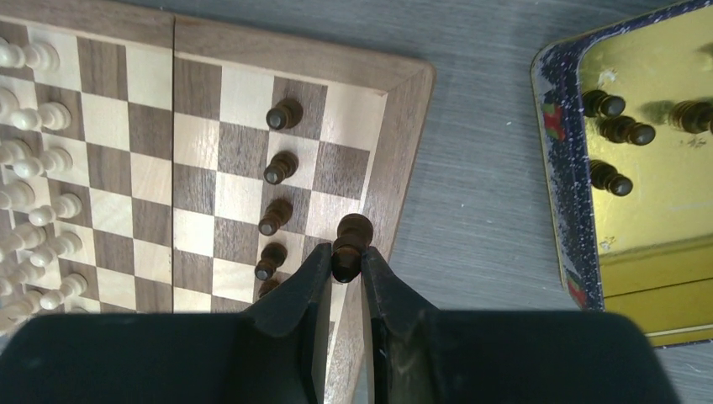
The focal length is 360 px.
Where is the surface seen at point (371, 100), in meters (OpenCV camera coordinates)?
(0.010, -0.058, 0.198)

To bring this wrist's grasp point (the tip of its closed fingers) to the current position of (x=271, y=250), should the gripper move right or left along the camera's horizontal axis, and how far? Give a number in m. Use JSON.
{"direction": "left", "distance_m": 0.049}

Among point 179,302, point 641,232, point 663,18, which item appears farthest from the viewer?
point 179,302

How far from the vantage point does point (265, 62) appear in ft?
0.646

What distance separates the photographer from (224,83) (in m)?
0.204

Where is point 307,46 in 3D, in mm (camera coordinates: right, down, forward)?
(-24, -85, 192)

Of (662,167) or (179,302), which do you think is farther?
(179,302)

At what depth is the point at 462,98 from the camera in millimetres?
216

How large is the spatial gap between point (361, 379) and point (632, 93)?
0.267 meters

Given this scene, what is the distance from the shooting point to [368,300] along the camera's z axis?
3.44 inches

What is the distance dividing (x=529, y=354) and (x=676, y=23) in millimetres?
246

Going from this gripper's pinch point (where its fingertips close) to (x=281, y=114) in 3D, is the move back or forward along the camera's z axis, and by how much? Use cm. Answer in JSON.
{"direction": "forward", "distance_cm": 3.1}

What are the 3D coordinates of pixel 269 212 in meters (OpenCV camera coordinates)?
(-0.049, 0.003, 0.214)

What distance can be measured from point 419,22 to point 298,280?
171 millimetres

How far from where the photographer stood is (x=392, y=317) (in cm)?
7.3

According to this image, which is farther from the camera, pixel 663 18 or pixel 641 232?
pixel 641 232

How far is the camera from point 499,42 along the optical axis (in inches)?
8.00

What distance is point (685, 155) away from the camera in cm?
21.0

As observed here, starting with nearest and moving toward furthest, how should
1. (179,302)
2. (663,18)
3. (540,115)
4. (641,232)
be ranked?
(663,18)
(540,115)
(641,232)
(179,302)

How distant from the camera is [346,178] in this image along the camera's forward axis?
0.216 m

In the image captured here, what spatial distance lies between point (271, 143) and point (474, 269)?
161mm

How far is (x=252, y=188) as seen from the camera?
0.224 m

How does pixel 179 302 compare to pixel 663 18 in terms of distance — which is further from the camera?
pixel 179 302

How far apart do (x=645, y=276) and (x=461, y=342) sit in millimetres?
279

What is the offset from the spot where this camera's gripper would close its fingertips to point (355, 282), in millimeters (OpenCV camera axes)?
(5, 32, 92)

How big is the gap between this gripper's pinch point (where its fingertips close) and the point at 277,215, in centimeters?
7.6
